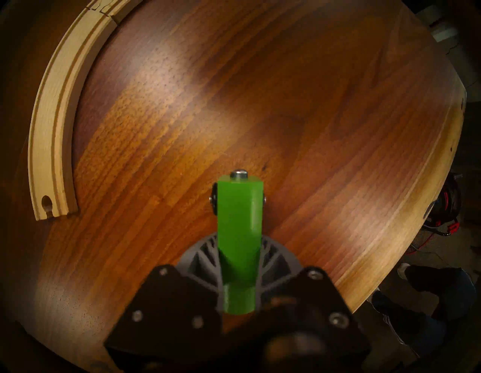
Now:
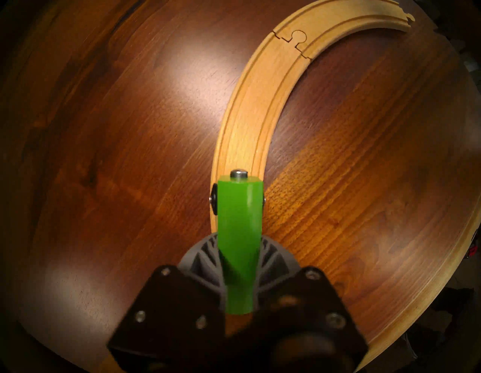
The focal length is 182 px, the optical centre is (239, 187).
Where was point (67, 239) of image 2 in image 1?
out of view
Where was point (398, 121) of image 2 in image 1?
[238, 58]
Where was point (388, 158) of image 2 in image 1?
[223, 109]
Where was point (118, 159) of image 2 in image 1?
out of view
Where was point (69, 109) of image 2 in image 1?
out of view
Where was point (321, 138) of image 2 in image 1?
[128, 96]
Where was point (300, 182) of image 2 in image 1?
[108, 153]
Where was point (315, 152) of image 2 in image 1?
[121, 114]
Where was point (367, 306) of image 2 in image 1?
hidden
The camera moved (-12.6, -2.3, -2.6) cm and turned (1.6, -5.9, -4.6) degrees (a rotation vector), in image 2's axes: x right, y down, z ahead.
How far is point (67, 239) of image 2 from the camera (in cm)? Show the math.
Match in image 1: out of view, so can't triangulate
Depth ≈ 16.3 cm
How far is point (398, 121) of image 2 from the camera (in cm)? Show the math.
Match in image 1: (238, 58)
Lens distortion: too large to triangulate
Depth ≈ 14.2 cm
